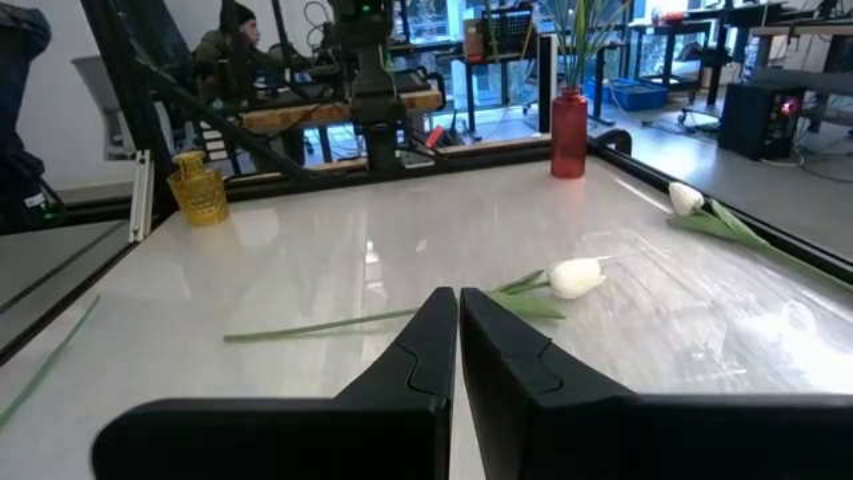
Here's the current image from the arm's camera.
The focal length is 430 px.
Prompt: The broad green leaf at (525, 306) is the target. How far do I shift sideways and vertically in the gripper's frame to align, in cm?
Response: 7.3 cm to the right, 12.7 cm down

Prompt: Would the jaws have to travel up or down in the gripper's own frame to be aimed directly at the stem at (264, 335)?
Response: down

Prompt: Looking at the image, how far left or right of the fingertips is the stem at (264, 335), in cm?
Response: 15.3 cm to the left

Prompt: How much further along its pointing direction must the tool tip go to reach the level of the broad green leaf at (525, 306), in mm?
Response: 227 mm

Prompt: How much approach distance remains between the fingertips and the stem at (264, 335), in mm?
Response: 228 mm

